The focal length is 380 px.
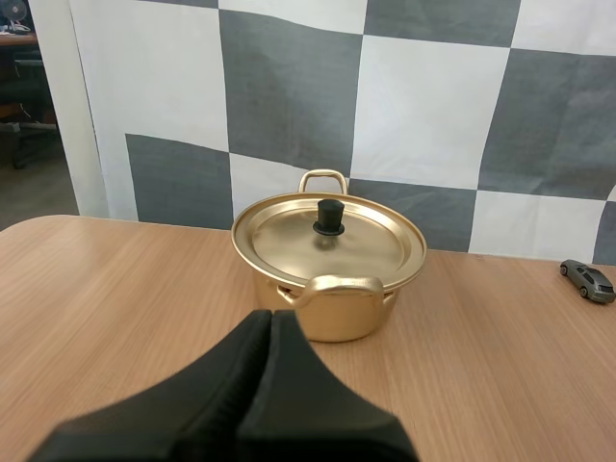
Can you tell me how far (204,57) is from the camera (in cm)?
42.4

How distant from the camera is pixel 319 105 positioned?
42.7 centimetres

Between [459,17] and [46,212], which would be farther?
[46,212]

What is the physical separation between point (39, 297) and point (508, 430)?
0.40 metres

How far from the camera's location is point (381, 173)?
0.44 meters

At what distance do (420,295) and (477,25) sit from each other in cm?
29.1

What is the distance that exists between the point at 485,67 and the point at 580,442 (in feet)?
1.17

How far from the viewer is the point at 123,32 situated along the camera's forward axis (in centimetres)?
43.4

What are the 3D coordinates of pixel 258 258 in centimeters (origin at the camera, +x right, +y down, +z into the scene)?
(-4.4, 2.2, 29.6)

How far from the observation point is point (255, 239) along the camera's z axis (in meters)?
0.33

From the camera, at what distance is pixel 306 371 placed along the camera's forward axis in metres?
0.08

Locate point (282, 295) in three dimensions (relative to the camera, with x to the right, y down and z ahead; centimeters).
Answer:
(-2.4, 4.8, 27.8)

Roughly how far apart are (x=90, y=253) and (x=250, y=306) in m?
0.20

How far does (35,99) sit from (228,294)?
9.259ft

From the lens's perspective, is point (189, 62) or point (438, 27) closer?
point (438, 27)

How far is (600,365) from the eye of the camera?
31.4 centimetres

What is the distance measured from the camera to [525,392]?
284mm

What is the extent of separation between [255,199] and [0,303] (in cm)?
28.1

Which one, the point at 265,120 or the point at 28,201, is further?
the point at 28,201

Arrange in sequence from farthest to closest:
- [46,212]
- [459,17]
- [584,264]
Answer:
[46,212]
[584,264]
[459,17]

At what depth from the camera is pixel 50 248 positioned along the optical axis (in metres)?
0.41

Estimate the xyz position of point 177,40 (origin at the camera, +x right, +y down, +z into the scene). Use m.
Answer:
(-0.156, -0.216, 0.423)

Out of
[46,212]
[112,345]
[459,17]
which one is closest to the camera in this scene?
[112,345]
